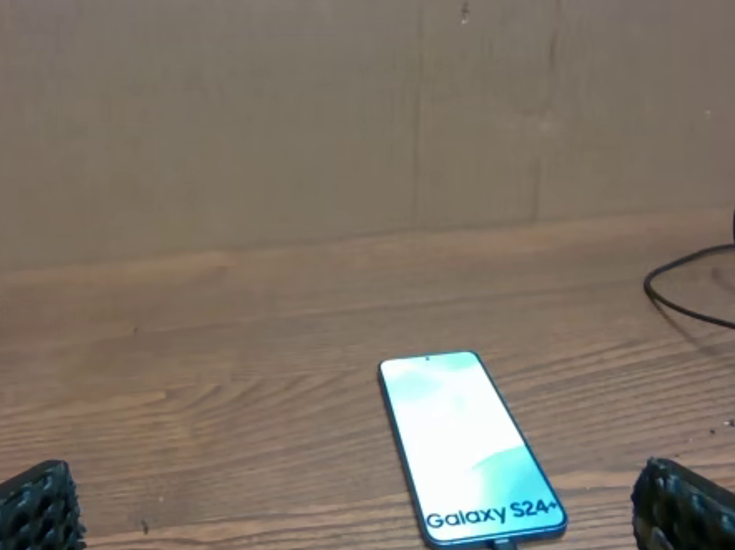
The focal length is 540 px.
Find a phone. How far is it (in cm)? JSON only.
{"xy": [483, 495], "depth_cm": 29.2}
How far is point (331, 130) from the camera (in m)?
0.58
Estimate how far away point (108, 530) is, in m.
0.29
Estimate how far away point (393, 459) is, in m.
0.33
